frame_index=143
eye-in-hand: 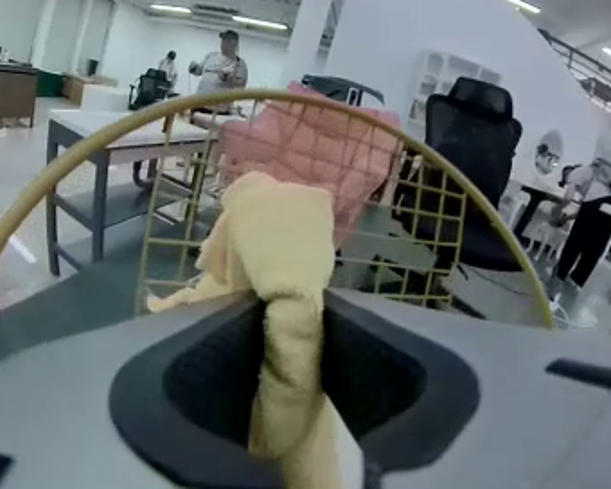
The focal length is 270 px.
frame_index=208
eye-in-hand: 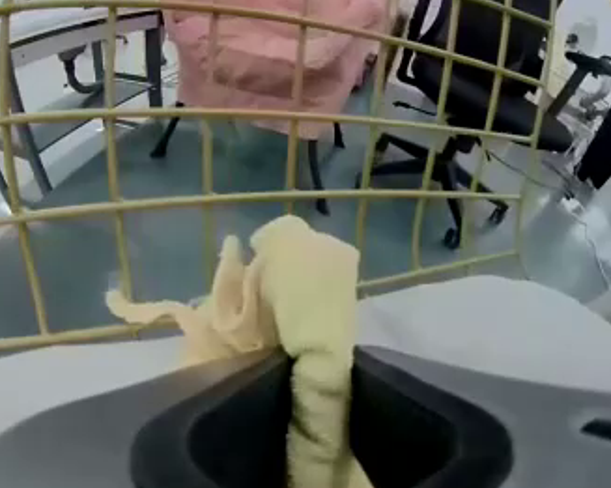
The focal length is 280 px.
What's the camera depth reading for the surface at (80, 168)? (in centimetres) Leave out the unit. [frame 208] 78
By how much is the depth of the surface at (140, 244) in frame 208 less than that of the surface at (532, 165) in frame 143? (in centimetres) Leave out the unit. 223
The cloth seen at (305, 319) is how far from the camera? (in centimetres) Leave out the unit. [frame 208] 10
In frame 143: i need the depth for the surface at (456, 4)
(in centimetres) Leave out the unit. 227
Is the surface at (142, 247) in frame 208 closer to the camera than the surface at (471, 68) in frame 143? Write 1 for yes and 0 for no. 1
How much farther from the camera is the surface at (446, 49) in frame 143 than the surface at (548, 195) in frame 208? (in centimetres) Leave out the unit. 110
